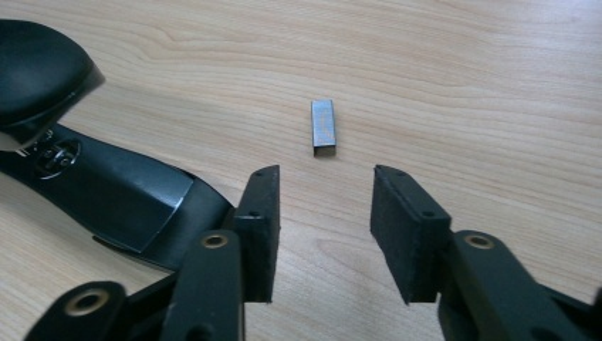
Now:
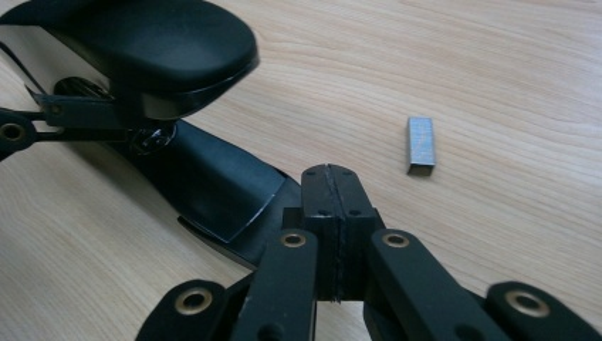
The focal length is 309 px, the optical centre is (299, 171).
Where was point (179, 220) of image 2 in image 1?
[95, 239]
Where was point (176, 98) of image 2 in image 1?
[8, 131]
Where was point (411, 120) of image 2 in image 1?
[313, 103]
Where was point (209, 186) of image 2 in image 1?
[119, 200]
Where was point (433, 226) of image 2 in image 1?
[339, 202]
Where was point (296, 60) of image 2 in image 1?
[204, 57]
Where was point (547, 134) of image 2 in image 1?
[437, 100]
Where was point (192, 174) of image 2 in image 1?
[100, 190]
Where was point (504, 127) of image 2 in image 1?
[400, 98]
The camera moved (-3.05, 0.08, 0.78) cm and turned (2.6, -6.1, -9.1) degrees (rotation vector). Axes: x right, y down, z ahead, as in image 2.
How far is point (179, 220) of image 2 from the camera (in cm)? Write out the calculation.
In image 1: (95, 239)
Lens distortion: small
With the camera's turn undone = (95, 239) rotated by (-2.6, 6.1, 9.1) degrees = (129, 220)
Disparity in x = 129 - 179 = -50 px
Pixels from centre = 129 - 299 = -170 px
Depth = (focal length · move right - pixels from centre · move ahead) / disparity = (309 · (-3.05) - (-170) · 0.78) / (-50) = (-942.45 - (-132.6)) / (-50) = -809.85 / (-50) = 16.2 cm
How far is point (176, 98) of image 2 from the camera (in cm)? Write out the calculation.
In image 1: (8, 131)
Lens distortion: small
With the camera's turn undone = (8, 131) rotated by (-2.6, 6.1, 9.1) degrees = (74, 109)
Disparity in x = 74 - 176 = -102 px
Pixels from centre = 74 - 299 = -225 px
Depth = (focal length · move right - pixels from centre · move ahead) / disparity = (309 · (-3.05) - (-225) · 0.78) / (-102) = (-942.45 - (-175.5)) / (-102) = -766.95 / (-102) = 7.5 cm
